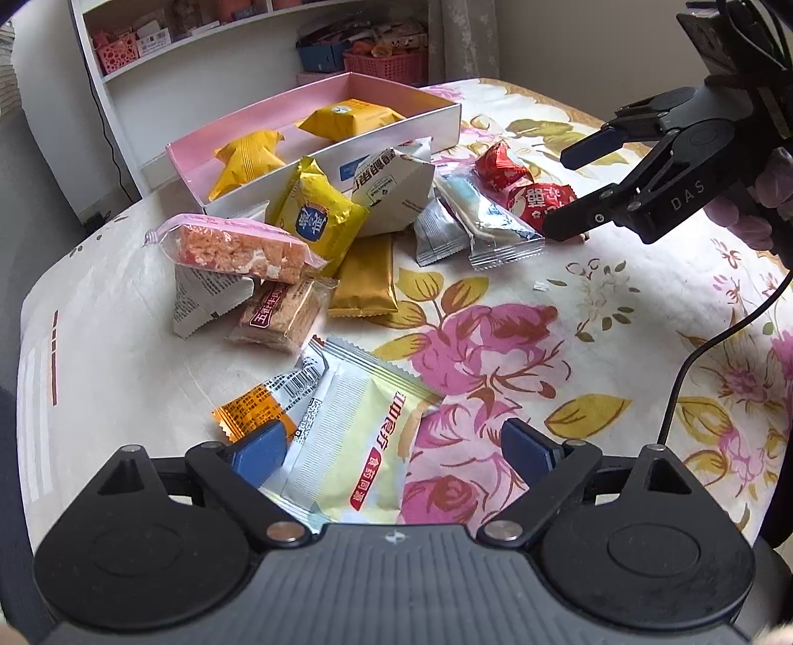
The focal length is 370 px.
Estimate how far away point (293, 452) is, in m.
0.145
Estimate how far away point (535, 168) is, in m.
0.307
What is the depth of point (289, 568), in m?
0.050
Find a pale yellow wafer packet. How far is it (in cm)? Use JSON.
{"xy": [357, 446], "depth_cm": 15.0}
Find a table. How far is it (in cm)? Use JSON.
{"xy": [619, 297], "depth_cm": 21.0}
